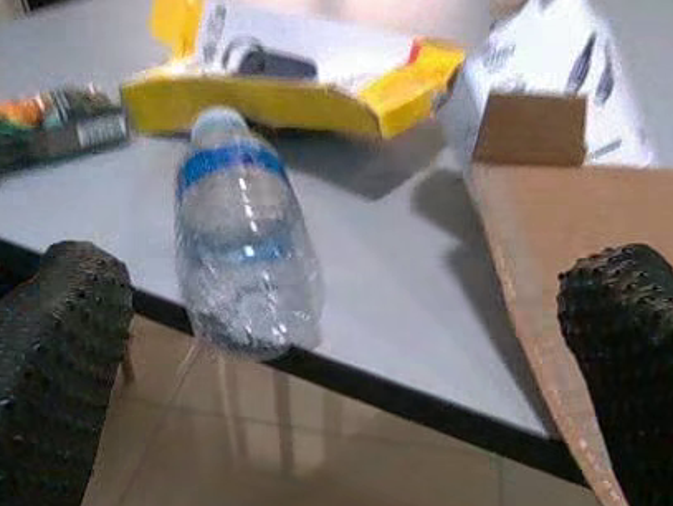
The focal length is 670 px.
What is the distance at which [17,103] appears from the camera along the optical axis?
35.1 centimetres

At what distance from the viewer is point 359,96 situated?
32.5 centimetres

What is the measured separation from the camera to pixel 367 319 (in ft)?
0.884

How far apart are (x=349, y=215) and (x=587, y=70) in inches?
5.02

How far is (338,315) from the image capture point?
0.273 meters

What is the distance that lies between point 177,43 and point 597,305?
0.390 m

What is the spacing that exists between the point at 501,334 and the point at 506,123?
0.083m

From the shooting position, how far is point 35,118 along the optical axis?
0.351 meters

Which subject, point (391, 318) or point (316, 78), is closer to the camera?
point (391, 318)

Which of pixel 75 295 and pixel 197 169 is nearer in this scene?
pixel 75 295

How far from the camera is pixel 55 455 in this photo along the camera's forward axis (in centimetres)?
7.1

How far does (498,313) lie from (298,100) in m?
0.152

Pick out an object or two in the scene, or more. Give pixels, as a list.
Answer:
- clear plastic bottle (245, 237)

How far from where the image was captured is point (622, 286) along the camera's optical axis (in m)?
0.089

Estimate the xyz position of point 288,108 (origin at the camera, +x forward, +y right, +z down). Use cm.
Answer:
(35.2, -2.6, -7.7)

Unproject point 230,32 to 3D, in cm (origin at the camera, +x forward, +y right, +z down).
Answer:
(41.8, -6.8, -14.1)

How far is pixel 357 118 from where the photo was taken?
1.072 feet

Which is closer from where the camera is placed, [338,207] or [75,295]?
[75,295]
